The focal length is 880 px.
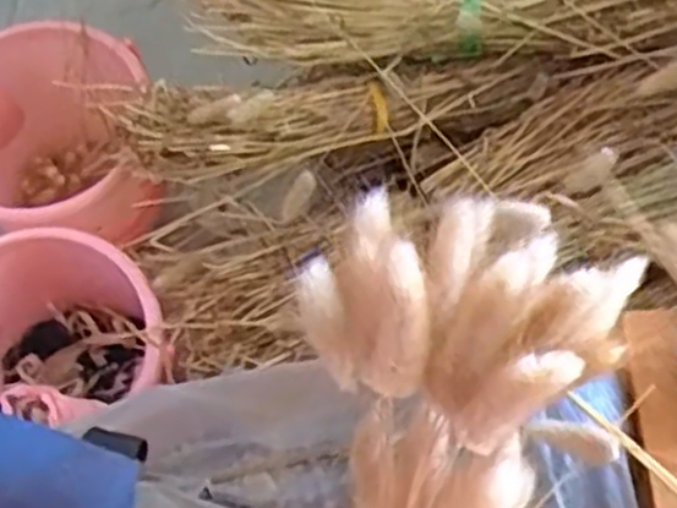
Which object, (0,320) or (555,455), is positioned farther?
(0,320)

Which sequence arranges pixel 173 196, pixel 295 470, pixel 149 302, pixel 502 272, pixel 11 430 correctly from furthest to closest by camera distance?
pixel 173 196 → pixel 149 302 → pixel 295 470 → pixel 11 430 → pixel 502 272

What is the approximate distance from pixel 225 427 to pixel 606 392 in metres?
0.20

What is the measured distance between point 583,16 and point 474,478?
1.752 feet

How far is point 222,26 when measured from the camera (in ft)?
2.67

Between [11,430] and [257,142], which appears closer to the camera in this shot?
[11,430]

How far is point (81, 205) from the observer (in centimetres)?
80.1

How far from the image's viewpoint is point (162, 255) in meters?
0.80

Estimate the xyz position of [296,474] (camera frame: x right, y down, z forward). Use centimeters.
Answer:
(-2.1, 11.3, 45.1)

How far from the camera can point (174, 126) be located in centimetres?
74.1

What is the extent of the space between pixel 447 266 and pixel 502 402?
0.05 meters

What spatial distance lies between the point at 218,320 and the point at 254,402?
0.27 metres

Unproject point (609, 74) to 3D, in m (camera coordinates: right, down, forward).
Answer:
(0.227, -0.151, 0.751)

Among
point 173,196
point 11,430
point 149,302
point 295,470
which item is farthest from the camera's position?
point 173,196

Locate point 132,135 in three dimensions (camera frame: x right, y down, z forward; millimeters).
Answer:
(-179, -103, 759)

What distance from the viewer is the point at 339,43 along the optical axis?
2.443 feet

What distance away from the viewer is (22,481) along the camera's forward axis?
13.77 inches

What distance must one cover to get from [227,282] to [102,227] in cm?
14.6

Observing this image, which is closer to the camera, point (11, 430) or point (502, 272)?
point (502, 272)

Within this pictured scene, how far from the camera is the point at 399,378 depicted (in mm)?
265

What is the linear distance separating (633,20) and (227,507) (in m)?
0.50

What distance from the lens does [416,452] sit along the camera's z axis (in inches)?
11.72

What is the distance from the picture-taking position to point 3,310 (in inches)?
33.31
